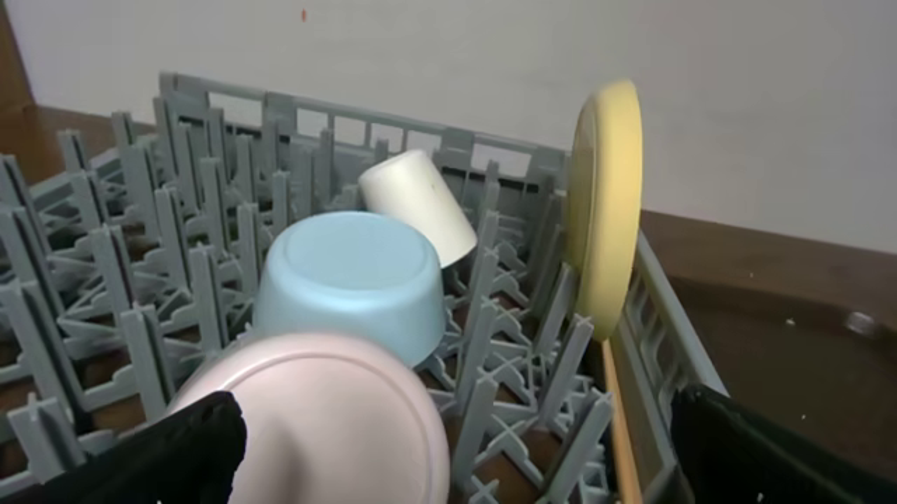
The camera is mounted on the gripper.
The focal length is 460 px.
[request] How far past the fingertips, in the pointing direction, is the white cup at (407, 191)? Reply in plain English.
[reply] Depth-wise, along the approach, the white cup at (407, 191) lies in front of the fingers by 24.5 centimetres.
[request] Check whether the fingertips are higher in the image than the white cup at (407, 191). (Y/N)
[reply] N.
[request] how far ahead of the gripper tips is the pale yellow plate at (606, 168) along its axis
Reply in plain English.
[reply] The pale yellow plate at (606, 168) lies ahead of the gripper tips, along the gripper axis, by 17.6 centimetres.
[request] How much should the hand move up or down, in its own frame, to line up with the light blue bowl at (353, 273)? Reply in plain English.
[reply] In the gripper's own frame, the vertical correction needed to align with the light blue bowl at (353, 273) is 4.5 centimetres down.
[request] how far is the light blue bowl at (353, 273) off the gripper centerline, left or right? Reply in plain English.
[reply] The lateral offset of the light blue bowl at (353, 273) from the gripper fingertips is 5.2 centimetres to the left.
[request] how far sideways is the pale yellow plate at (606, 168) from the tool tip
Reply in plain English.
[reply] Taken left-right from the claw, the pale yellow plate at (606, 168) is located 8.5 centimetres to the right.
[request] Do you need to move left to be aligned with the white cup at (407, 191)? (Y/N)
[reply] Y
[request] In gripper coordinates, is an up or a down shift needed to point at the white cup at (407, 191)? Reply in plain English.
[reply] To aim directly at the white cup at (407, 191), the end effector must shift, in its own frame, down.
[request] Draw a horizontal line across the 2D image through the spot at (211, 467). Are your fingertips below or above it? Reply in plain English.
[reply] In the 2D image, the fingertips are above the spot at (211, 467).
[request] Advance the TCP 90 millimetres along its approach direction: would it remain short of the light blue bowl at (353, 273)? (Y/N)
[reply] Y
